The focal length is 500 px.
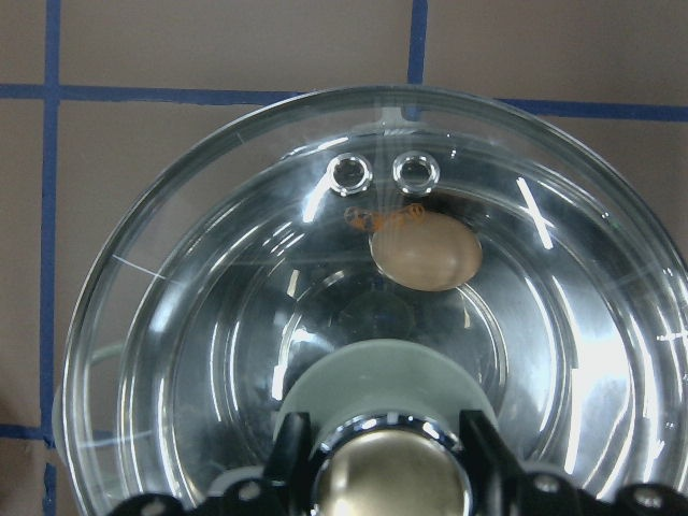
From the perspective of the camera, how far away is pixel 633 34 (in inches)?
12.39

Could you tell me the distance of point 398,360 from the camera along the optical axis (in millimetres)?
160

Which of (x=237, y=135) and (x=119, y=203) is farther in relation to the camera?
(x=119, y=203)

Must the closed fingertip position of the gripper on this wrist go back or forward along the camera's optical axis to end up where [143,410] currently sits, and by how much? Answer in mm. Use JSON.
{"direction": "forward", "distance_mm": 54}

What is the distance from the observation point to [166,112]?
32.9cm

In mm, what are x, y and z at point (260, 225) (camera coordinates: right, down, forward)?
(-43, -14, 236)

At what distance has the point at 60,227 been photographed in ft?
1.105

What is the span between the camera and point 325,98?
21.0cm

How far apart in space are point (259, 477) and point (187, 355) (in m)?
0.135

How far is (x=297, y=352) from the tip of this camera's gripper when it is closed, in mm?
123

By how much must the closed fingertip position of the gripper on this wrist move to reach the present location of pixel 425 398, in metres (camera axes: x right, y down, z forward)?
(0.012, -0.017, -0.010)

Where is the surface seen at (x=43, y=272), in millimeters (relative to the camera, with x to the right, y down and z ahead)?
(-210, 12, 339)

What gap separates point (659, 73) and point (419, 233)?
0.672ft

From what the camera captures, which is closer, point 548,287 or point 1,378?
point 548,287

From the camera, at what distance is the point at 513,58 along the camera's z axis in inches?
12.53

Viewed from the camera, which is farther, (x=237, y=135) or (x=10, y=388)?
(x=10, y=388)

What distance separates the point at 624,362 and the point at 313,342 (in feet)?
0.501

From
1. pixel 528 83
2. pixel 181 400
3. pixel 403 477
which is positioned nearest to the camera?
pixel 403 477

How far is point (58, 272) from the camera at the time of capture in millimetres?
339

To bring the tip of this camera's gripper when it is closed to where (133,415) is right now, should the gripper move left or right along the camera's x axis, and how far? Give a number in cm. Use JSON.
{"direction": "left", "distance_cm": 10.2}

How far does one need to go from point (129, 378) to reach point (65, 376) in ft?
0.080

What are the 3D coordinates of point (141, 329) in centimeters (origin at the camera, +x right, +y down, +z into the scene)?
(-8.9, 3.2, 21.2)

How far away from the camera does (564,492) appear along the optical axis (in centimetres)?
10.5

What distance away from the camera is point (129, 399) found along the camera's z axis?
0.684 feet

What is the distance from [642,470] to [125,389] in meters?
0.223

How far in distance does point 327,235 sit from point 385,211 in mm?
32

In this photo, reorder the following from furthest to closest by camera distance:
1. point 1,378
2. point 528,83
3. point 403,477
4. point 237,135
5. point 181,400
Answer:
1. point 1,378
2. point 528,83
3. point 181,400
4. point 237,135
5. point 403,477
